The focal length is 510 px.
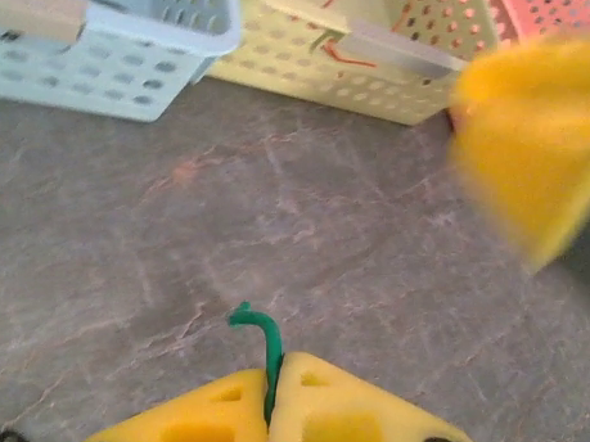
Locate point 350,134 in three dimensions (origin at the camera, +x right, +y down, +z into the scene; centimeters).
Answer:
(3.9, -6.1, 35.6)

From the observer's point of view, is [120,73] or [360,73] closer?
[120,73]

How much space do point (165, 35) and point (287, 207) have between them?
13.8 cm

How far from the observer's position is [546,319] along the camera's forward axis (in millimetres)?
410

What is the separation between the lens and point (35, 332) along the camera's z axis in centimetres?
20.4

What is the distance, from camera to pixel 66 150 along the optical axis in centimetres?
23.6

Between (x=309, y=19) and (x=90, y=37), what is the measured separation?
10.7cm

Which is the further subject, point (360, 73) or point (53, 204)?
point (360, 73)

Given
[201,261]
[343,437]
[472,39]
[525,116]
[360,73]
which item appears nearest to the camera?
[343,437]

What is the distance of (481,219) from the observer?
409 mm

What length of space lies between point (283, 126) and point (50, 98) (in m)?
0.143

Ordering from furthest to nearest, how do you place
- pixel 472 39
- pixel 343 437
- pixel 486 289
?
pixel 486 289, pixel 472 39, pixel 343 437

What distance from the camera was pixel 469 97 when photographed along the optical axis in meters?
0.175

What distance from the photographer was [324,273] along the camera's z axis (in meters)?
0.300

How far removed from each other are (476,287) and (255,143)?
19.5 centimetres

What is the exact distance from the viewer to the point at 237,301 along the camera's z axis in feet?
0.856

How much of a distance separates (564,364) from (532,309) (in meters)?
0.047

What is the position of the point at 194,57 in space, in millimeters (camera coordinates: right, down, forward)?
(-43, -70, 209)

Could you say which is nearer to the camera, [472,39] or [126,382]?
[126,382]

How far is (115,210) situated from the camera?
0.241 metres

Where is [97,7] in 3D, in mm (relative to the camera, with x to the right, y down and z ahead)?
(-70, -76, 172)

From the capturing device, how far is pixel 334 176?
1.092 ft

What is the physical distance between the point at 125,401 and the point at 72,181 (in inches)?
4.04
